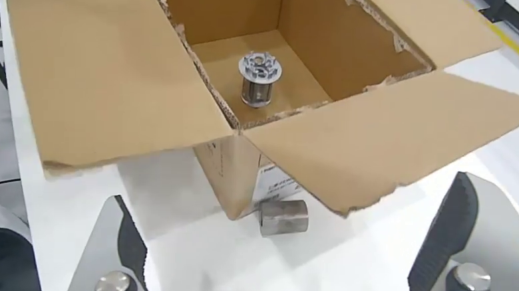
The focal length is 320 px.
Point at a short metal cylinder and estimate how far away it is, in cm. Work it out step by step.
Location: (282, 218)
Opposite edges: (259, 219), (308, 213)
Size in the image = sqrt((308 - 259)^2 + (219 - 213)^2) = 49 px
Physical size ≈ 5.4 cm
Distance from the camera = focal length * physical size / size in the image = 320 * 5.4 / 49 = 35.3 cm
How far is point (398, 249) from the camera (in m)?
0.39
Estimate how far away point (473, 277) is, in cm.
7.5
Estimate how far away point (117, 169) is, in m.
0.38
